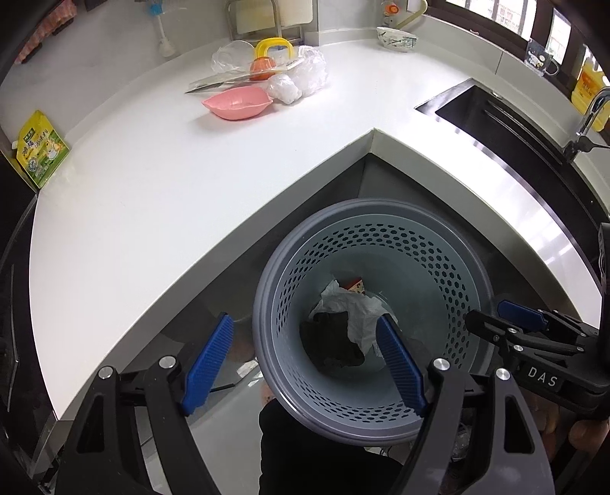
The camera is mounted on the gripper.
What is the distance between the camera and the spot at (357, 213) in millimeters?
261 millimeters

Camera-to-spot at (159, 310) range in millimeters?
153 millimeters

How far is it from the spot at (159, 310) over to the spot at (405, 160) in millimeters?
275 millimeters

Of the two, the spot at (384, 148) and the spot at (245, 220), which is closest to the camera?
The spot at (245, 220)

